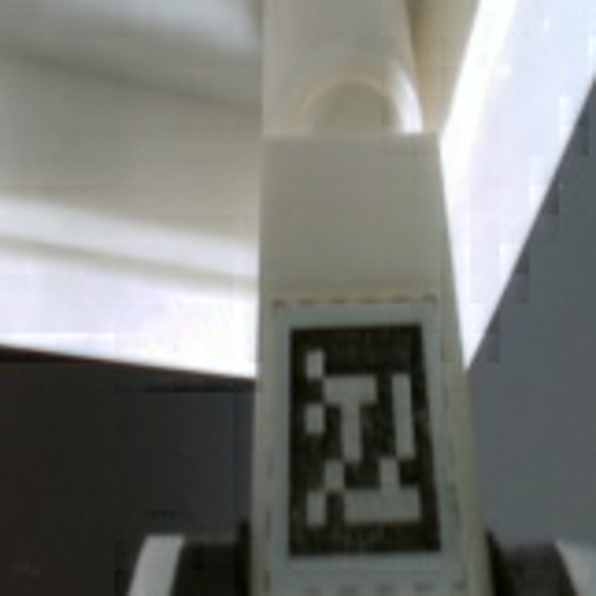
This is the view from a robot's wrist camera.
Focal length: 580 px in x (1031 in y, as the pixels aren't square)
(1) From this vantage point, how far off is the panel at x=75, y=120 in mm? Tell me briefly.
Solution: Roughly 125mm.
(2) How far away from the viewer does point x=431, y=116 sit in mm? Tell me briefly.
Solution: 118mm from the camera.
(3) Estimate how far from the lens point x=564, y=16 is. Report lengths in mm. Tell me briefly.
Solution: Point x=564, y=16 sits about 103mm away.
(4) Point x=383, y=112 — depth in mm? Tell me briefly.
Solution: Point x=383, y=112 sits about 105mm away.
